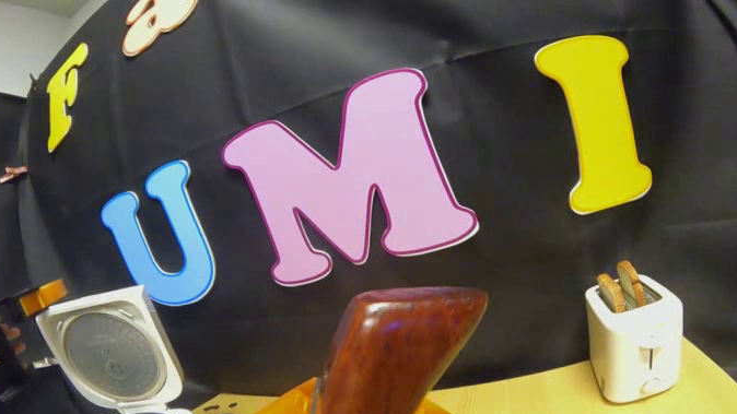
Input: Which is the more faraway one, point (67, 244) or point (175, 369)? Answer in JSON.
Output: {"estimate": "point (67, 244)"}
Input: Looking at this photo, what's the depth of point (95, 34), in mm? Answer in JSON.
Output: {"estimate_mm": 625}
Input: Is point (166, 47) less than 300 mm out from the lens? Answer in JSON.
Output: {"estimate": false}
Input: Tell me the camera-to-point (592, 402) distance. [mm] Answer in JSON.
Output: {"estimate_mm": 396}
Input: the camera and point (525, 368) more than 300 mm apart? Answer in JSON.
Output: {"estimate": true}
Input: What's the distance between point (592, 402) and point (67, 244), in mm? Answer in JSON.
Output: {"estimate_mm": 1278}
